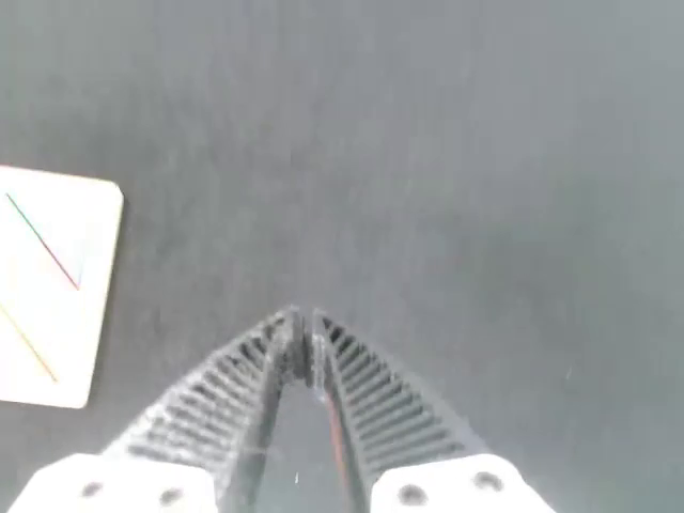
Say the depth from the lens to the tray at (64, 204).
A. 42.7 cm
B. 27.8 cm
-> B
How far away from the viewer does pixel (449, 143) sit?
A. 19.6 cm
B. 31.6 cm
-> B
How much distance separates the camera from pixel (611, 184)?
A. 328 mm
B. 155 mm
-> A
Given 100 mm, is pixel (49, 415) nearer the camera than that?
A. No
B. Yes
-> A
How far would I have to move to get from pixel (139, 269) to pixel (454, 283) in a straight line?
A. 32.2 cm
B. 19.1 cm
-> B
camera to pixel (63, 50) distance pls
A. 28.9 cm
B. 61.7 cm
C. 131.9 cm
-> A
